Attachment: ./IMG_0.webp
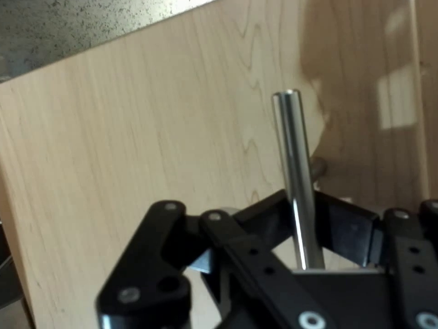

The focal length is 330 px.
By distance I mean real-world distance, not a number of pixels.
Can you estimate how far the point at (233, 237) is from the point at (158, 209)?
0.032 m
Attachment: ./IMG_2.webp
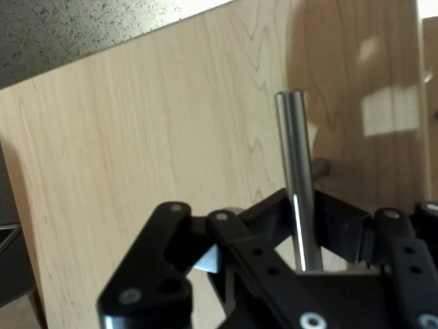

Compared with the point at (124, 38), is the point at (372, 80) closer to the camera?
yes
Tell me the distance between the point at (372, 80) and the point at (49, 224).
0.339 m
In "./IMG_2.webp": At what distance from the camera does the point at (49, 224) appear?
0.358 m
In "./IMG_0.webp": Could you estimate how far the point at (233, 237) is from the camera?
0.111 m
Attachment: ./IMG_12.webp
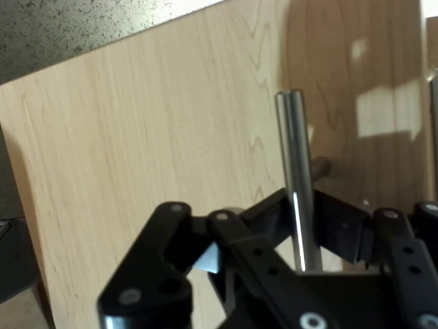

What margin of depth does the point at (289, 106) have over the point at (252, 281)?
0.049 m
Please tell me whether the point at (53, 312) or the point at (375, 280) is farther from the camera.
the point at (53, 312)
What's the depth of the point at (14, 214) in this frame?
0.726 m
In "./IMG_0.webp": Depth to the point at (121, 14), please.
0.593 m
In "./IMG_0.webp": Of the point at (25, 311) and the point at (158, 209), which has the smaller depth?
the point at (158, 209)
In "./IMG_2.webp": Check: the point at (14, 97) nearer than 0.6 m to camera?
yes
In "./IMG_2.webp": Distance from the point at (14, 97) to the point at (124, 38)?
0.329 m
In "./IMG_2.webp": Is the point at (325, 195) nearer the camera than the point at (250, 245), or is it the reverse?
the point at (250, 245)
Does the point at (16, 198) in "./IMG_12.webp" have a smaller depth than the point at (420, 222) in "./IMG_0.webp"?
no
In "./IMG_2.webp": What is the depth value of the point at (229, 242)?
0.104 m
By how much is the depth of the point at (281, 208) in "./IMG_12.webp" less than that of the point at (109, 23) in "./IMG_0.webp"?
0.461 m
